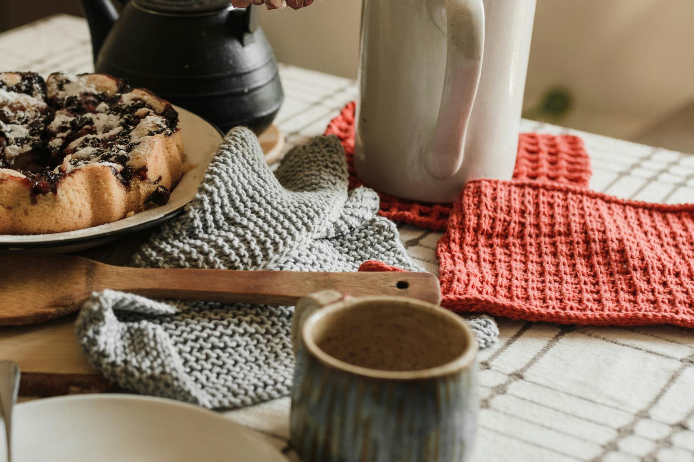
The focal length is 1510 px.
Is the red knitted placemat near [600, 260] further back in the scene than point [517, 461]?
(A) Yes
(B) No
A
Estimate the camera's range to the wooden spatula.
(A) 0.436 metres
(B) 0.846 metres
B
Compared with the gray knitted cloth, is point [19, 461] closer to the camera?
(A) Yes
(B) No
A
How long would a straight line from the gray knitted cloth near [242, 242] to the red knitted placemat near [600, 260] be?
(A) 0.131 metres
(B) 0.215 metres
B
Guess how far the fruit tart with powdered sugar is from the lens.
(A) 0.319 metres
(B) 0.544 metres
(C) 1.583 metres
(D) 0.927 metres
D
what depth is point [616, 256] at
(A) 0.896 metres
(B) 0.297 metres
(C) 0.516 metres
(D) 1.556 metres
A
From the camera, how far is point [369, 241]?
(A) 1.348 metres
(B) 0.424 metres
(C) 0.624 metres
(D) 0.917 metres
D
